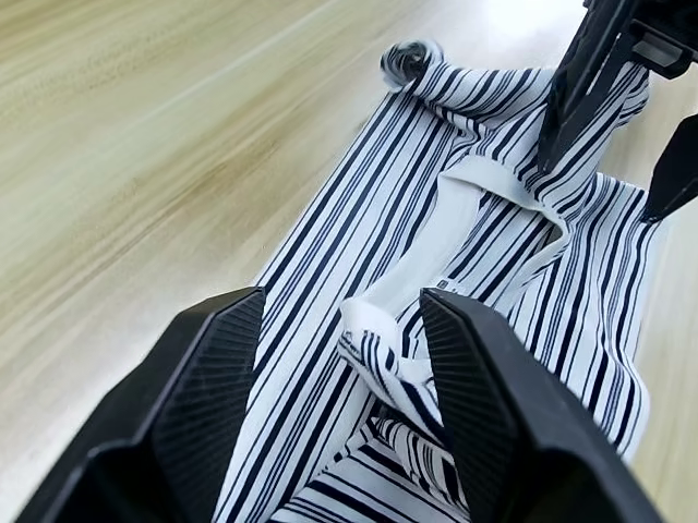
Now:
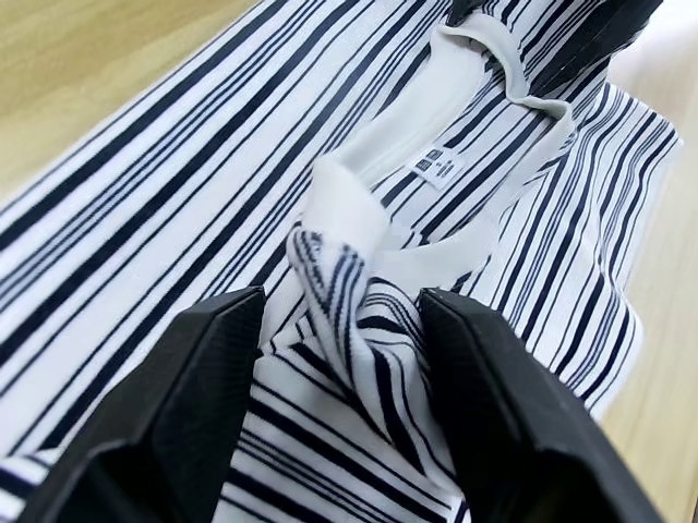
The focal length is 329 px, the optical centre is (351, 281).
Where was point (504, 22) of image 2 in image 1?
[495, 159]
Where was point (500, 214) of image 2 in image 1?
[513, 312]
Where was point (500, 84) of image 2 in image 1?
[498, 206]
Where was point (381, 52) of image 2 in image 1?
[405, 201]
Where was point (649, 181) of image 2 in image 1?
[647, 250]
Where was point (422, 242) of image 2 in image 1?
hidden
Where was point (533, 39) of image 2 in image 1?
[521, 171]
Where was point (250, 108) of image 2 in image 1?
[320, 264]
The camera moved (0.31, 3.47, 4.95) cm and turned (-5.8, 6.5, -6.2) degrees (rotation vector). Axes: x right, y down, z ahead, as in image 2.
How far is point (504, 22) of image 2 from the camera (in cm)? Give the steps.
Match in image 1: (495, 159)
Lens distortion: small
Without the rotation = (495, 159) rotated by (5.8, -6.5, 6.2) degrees = (471, 141)
Disparity in y = 141 - 22 = 119 px
Pixels from centre = 141 - 281 = -140 px
Depth = (focal length * move down - pixels from centre * move ahead) / disparity = (329 * 3.47 - (-140) * 4.95) / 119 = (1141.63 - (-693)) / 119 = 1834.63 / 119 = 15.4 cm
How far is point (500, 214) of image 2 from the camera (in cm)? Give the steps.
Match in image 1: (513, 312)
Lens distortion: small
Without the rotation = (513, 312) rotated by (5.8, -6.5, 6.2) degrees = (466, 292)
Disparity in y = 292 - 214 = 78 px
Pixels from centre = 292 - 281 = 11 px
Depth = (focal length * move down - pixels from centre * move ahead) / disparity = (329 * 3.47 - 11 * 4.95) / 78 = (1141.63 - 54.45) / 78 = 1087.18 / 78 = 13.9 cm
